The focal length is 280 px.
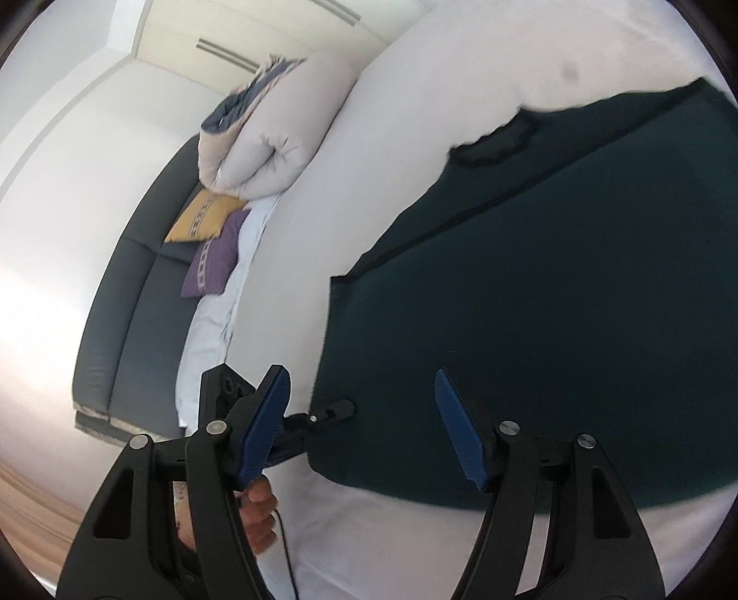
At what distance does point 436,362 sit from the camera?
0.768 feet

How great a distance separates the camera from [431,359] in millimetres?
239

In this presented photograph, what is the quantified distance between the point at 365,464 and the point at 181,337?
4.875 feet

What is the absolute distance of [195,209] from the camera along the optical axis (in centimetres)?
137.5

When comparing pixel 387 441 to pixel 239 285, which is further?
pixel 239 285

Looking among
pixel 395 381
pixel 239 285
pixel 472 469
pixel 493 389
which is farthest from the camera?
pixel 239 285

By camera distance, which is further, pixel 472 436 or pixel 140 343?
pixel 140 343

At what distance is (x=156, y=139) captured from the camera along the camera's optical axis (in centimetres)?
164.2

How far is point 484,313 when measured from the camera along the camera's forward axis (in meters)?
0.212

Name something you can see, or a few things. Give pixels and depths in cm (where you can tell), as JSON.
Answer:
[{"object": "white bed", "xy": [369, 184]}, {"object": "rolled cream duvet", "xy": [277, 129], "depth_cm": 94.0}, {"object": "purple cushion", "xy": [215, 261], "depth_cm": 119.8}, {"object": "yellow cushion", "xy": [205, 217], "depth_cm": 131.3}, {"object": "dark headboard", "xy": [134, 295], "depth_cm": 129.0}]

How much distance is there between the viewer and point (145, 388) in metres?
1.206

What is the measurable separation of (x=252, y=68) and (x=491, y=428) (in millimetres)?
2982

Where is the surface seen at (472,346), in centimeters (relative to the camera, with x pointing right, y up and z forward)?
(8.7, -3.6, 21.1)

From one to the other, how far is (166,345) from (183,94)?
7.744ft

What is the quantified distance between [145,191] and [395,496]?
7.901 feet

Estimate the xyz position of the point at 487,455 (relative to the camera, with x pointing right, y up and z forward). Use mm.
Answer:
(38, -46, 70)

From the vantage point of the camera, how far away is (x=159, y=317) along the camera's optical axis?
1.327 m

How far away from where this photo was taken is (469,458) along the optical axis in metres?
0.079
